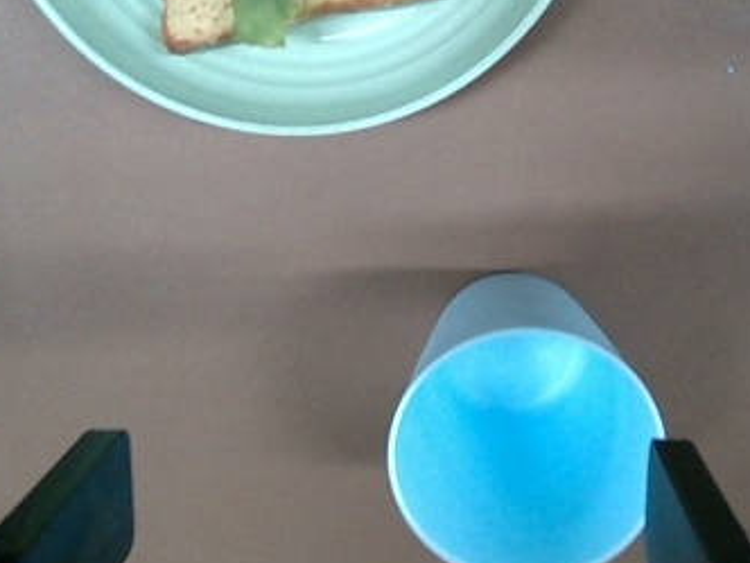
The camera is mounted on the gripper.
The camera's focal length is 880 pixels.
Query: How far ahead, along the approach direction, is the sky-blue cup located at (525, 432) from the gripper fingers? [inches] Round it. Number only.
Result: 6
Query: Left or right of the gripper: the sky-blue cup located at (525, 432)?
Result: right
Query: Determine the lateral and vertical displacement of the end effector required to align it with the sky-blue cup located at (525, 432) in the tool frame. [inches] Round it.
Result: 2 to the right, 2 down
